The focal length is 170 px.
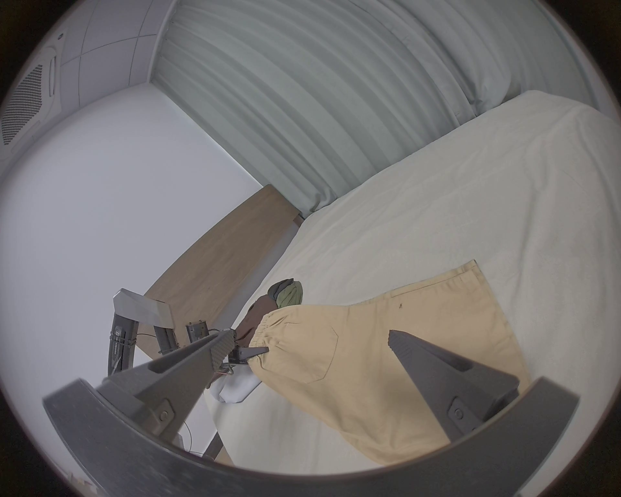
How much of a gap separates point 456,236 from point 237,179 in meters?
1.507

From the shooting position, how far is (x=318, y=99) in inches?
33.25

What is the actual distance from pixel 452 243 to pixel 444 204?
5.99 inches

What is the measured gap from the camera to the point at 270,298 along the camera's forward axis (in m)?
0.627

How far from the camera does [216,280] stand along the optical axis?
36.48 inches

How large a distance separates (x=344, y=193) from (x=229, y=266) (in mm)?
985

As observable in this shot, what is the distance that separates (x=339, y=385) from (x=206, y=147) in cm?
178.6

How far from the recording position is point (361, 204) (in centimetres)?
81.6

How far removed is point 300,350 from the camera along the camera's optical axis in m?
0.319

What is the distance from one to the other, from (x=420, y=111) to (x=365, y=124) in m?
0.343

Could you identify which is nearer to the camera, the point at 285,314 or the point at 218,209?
the point at 285,314

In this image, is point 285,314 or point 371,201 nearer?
point 285,314

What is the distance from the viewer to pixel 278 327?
37.7 cm

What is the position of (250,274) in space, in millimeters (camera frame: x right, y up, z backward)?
(-397, -169, -1072)

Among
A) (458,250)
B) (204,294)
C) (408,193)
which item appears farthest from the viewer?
(204,294)

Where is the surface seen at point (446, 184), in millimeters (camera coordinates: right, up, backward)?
(419, 199, -406)

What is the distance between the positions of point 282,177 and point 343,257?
1038 mm

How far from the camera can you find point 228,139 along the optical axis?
1195mm

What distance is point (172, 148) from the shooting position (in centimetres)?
100.1

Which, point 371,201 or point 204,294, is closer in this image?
point 371,201

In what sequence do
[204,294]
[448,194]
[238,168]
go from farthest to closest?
[238,168] → [204,294] → [448,194]

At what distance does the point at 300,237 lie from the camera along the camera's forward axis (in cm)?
117.3

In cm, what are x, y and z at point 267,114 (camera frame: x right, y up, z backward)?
(-30.5, 97.8, -99.7)
